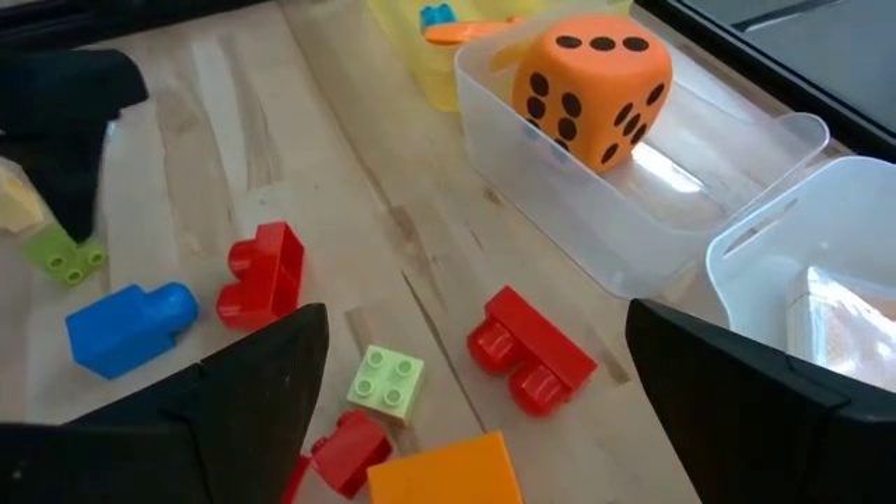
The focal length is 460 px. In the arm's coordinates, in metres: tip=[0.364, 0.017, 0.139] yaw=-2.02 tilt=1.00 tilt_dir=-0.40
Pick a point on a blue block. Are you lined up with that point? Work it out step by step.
Blue block: pixel (122, 329)
Spot straight below the gripper: (489, 448)
Offset right in the picture ≈ -0.194 m
Offset up in the picture ≈ 0.060 m
Picture right, in the arm's axes = (cos(yaw), sin(yaw)) = (cos(-2.02), sin(-2.02)) = (-0.434, -0.901)
Picture up, in the arm's axes = (-sin(yaw), cos(yaw)) = (0.901, -0.434)
Move = offset right × picture right + offset up × picture up = -0.194 × (-0.434, -0.901) + 0.060 × (0.901, -0.434) = (0.138, 0.149) m
New position = tip + move = (0.364, 0.017) + (0.138, 0.149) = (0.502, 0.166) m
Distance to move = √(0.138² + 0.149²) = 0.203 m
Lined up (within 0.02 m)? 0.203 ≥ 0.02, so no
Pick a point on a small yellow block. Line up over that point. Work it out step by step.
Small yellow block: pixel (462, 473)
Spot straight below the gripper: (489, 448)
Offset right in the picture ≈ -0.013 m
Offset up in the picture ≈ -0.011 m
Picture right, in the arm's axes = (cos(yaw), sin(yaw)) = (cos(-2.02), sin(-2.02)) = (-0.434, -0.901)
Picture up, in the arm's axes = (-sin(yaw), cos(yaw)) = (0.901, -0.434)
Move = offset right × picture right + offset up × picture up = -0.013 × (-0.434, -0.901) + (-0.011) × (0.901, -0.434) = (-0.004, 0.016) m
New position = tip + move = (0.364, 0.017) + (-0.004, 0.016) = (0.360, 0.033) m
Distance to move = √((-0.004)² + 0.016²) = 0.016 m
Already lined up (within 0.02 m)? 0.016 < 0.02, so yes
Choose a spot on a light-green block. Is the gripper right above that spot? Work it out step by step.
Light-green block: pixel (387, 382)
Spot straight below the gripper: (489, 448)
Offset right in the picture ≈ -0.051 m
Offset up in the picture ≈ 0.034 m
Picture right, in the arm's axes = (cos(yaw), sin(yaw)) = (cos(-2.02), sin(-2.02)) = (-0.434, -0.901)
Picture up, in the arm's axes = (-sin(yaw), cos(yaw)) = (0.901, -0.434)
Move = offset right × picture right + offset up × picture up = -0.051 × (-0.434, -0.901) + 0.034 × (0.901, -0.434) = (0.053, 0.031) m
New position = tip + move = (0.364, 0.017) + (0.053, 0.031) = (0.417, 0.048) m
Distance to move = √(0.053² + 0.031²) = 0.061 m
Lined up (within 0.02 m)? 0.061 ≥ 0.02, so no
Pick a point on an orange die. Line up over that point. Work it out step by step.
Orange die: pixel (592, 84)
Spot straight below the gripper: (489, 448)
Offset right in the picture ≈ 0.072 m
Offset up in the picture ≈ 0.196 m
Picture right, in the arm's axes = (cos(yaw), sin(yaw)) = (cos(-2.02), sin(-2.02)) = (-0.434, -0.901)
Picture up, in the arm's axes = (-sin(yaw), cos(yaw)) = (0.901, -0.434)
Move = offset right × picture right + offset up × picture up = 0.072 × (-0.434, -0.901) + 0.196 × (0.901, -0.434) = (0.145, -0.150) m
New position = tip + move = (0.364, 0.017) + (0.145, -0.150) = (0.509, -0.133) m
Distance to move = √(0.145² + (-0.150)²) = 0.209 m
Already lined up (within 0.02 m)? 0.209 ≥ 0.02, so no
